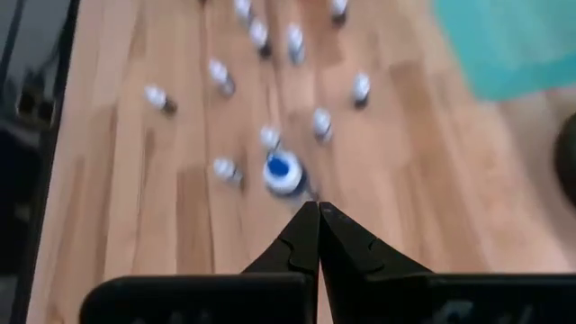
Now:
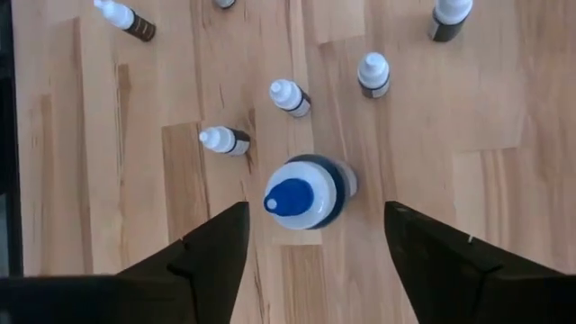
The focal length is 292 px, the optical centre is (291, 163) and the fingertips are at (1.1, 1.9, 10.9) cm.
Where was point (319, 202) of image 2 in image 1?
[292, 173]
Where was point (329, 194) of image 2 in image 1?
[297, 172]
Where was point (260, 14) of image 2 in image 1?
[249, 98]
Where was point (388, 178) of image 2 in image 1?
[337, 191]
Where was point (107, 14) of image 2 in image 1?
[151, 96]
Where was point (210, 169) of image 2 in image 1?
[213, 198]
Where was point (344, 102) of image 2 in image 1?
[305, 147]
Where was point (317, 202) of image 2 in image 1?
[291, 172]
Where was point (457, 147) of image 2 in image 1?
[375, 168]
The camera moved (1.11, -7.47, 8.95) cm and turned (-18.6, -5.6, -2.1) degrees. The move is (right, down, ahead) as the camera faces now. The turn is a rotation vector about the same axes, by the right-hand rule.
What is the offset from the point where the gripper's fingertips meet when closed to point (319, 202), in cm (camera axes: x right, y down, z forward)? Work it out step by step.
In image 1: (292, 173)
Lens distortion: small
With the camera's turn undone = (292, 173) rotated by (18.6, 5.6, 2.1) degrees = (323, 76)
Shift in y = 76 − 202 = -126 px
Pixels from centre = 76 − 163 = -87 px
Depth = (focal length × move down − pixels from centre × move ahead) ÷ shift = (292 × (-7.47) − (-87) × 8.95) ÷ (-126) = (-2181.24 − (-778.65)) ÷ (-126) = -1402.59 ÷ (-126) = 11.1 cm
Right of the camera = (x − centre x) × depth ÷ focal length = (319 − 291) × 11.1 ÷ 292 = 1.1 cm
Down from the camera = (y − centre y) × depth ÷ focal length = (202 − 163) × 11.1 ÷ 292 = 1.5 cm
Offset = (right, down, depth) − fingertips = (1.1, 1.5, 11.1) − (1.1, 1.9, 10.9) = (0.0, -0.4, 0.2) cm
Is that point where the fingertips would close? yes
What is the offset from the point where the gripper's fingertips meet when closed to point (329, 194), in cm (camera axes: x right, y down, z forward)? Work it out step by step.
In image 1: (297, 172)
Lens distortion: small
With the camera's turn undone = (297, 172) rotated by (18.6, 5.6, 2.1) degrees = (328, 75)
Shift in y = 75 − 194 = -119 px
Pixels from centre = 75 − 163 = -88 px
Depth = (focal length × move down − pixels from centre × move ahead) ÷ shift = (292 × (-7.47) − (-88) × 8.95) ÷ (-119) = (-2181.24 − (-787.6)) ÷ (-119) = -1393.64 ÷ (-119) = 11.7 cm
Right of the camera = (x − centre x) × depth ÷ focal length = (329 − 291) × 11.7 ÷ 292 = 1.5 cm
Down from the camera = (y − centre y) × depth ÷ focal length = (194 − 163) × 11.7 ÷ 292 = 1.2 cm
Offset = (right, down, depth) − fingertips = (1.5, 1.2, 11.7) − (1.1, 1.9, 10.9) = (0.4, -0.7, 0.8) cm
Is that point where the fingertips would close? maybe
